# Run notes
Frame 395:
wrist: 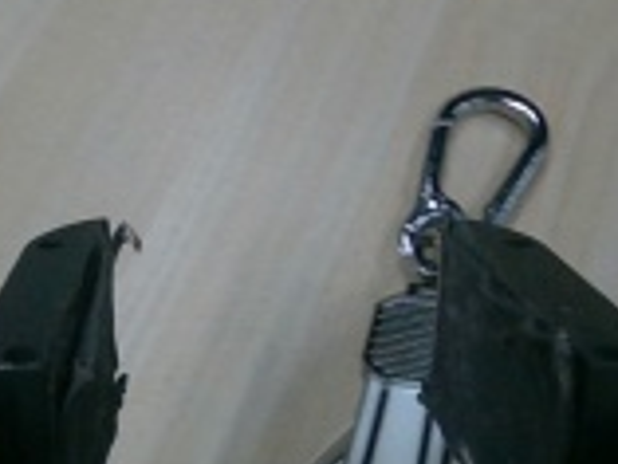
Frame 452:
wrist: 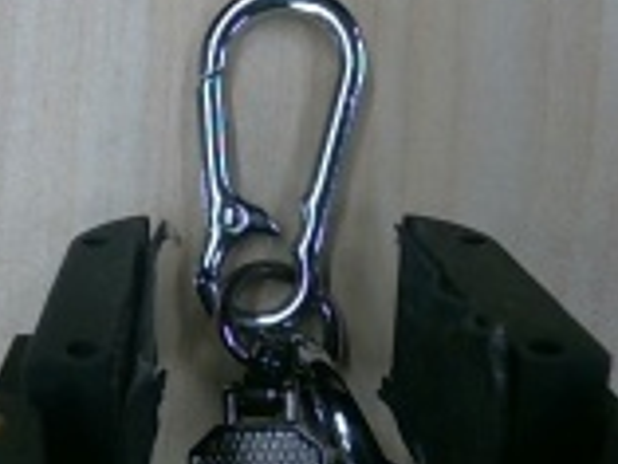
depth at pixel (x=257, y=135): 11.4 centimetres
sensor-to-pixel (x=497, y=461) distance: 7.1 centimetres
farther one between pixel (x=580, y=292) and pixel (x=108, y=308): Pixel (x=580, y=292)
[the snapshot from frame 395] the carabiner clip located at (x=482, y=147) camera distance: 17.3 centimetres
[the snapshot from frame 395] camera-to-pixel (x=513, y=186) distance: 16.7 centimetres
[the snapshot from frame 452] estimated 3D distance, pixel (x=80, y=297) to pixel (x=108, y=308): 0.4 centimetres
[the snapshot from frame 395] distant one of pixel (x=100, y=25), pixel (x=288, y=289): Pixel (x=100, y=25)
